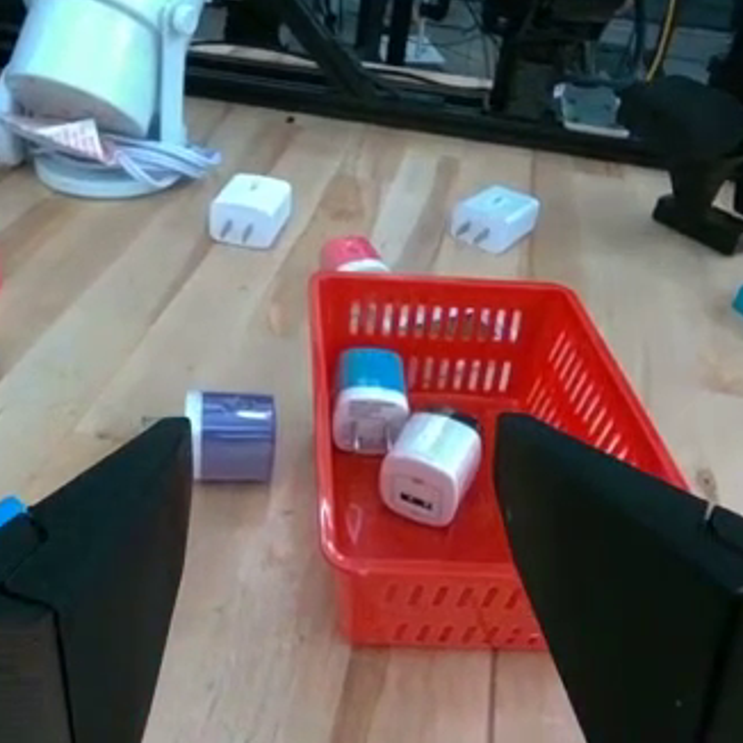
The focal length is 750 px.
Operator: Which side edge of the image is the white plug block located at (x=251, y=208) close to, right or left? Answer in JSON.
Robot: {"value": "left"}
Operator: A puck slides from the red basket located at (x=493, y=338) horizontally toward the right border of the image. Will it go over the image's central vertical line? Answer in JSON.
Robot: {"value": "no"}
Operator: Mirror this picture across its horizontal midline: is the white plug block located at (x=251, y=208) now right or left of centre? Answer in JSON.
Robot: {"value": "left"}
